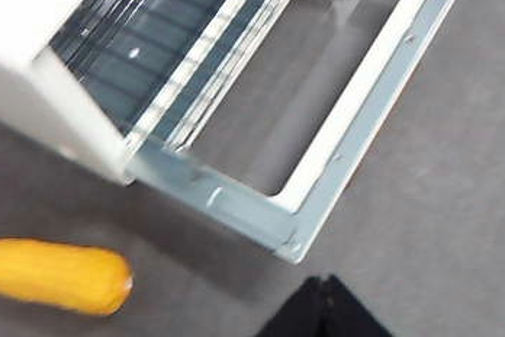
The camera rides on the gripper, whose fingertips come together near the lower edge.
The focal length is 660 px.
The approach-axis offset between the TCP and the yellow corn cob near (83, 279) is 0.32 meters.
The left/right displacement of the yellow corn cob near (83, 279) relative to the tool tip is 0.17 meters to the left.
